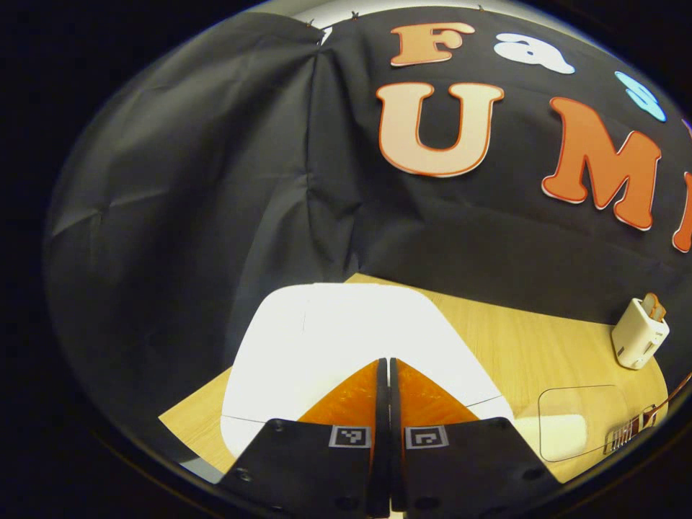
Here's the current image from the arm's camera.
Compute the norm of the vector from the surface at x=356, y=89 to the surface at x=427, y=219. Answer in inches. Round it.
Somewhere around 23 in.

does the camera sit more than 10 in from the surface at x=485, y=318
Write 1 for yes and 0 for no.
1

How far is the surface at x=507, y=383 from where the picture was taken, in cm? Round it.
Close to 31 cm.

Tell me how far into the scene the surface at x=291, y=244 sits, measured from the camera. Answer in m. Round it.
I'd estimate 0.80 m.

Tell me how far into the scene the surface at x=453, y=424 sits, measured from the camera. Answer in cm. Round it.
6 cm from the camera.

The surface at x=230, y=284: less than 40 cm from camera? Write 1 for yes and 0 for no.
0

